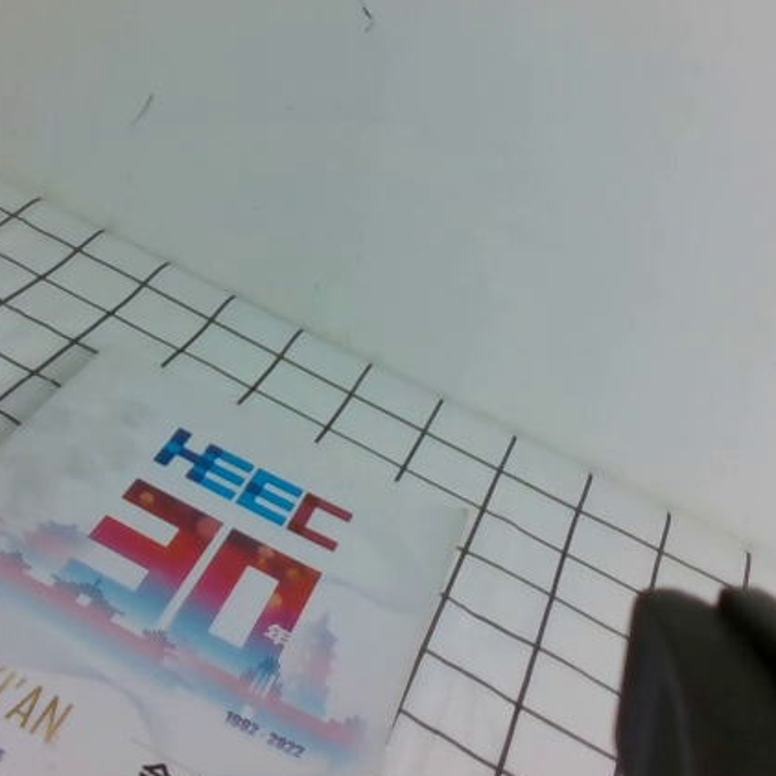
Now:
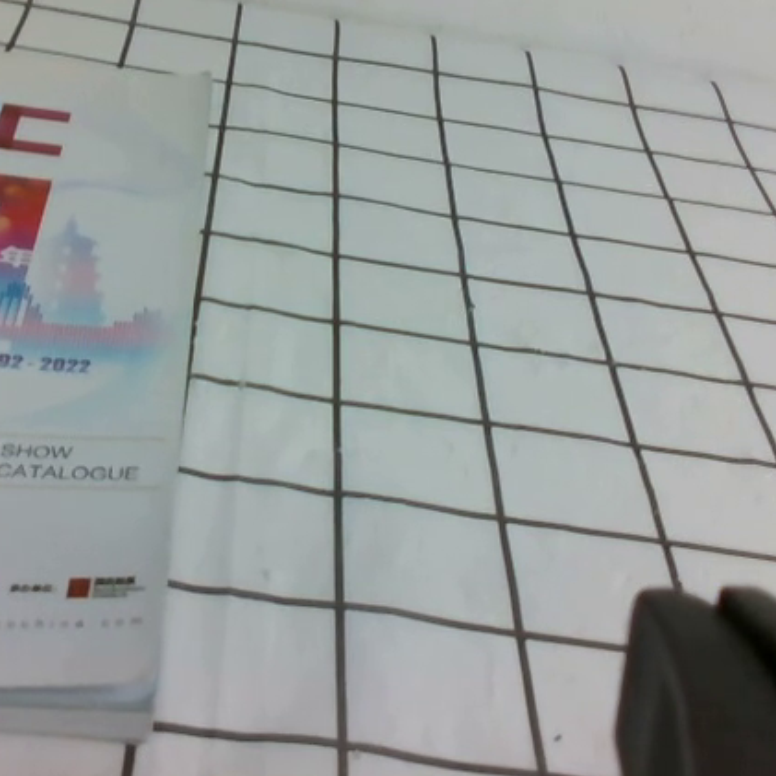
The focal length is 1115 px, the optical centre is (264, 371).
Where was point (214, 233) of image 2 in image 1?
[428, 651]
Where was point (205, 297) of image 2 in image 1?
[404, 711]
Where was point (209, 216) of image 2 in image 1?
[429, 634]
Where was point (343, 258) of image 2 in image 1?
[524, 710]
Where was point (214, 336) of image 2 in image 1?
[402, 749]
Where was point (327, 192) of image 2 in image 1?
[530, 641]
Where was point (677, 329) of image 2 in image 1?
out of view
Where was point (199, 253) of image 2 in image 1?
[411, 668]
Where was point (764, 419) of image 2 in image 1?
out of view
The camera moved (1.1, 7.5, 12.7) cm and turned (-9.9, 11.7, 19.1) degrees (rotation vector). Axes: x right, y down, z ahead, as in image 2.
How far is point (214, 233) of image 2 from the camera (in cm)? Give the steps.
Same point in image 1: (428, 651)
Lens distortion: small
Without the rotation = (428, 651) rotated by (9.9, -11.7, -19.1) degrees = (249, 424)
Disparity in y = 424 - 233 = 191 px
Pixels from centre = 424 - 371 = 53 px
Depth = (focal length × move down - pixels from centre × move ahead) / disparity = (1115 × 7.5 - 53 × 12.7) / 191 = (8362.5 - 673.1) / 191 = 7689.4 / 191 = 40.3 cm
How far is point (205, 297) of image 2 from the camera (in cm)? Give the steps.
Same point in image 1: (404, 711)
Lens distortion: small
Without the rotation = (404, 711) rotated by (9.9, -11.7, -19.1) degrees = (246, 485)
Disparity in y = 485 - 297 = 188 px
Pixels from centre = 485 - 371 = 114 px
Depth = (focal length × move down - pixels from centre × move ahead) / disparity = (1115 × 7.5 - 114 × 12.7) / 188 = (8362.5 - 1447.8) / 188 = 6914.7 / 188 = 36.8 cm
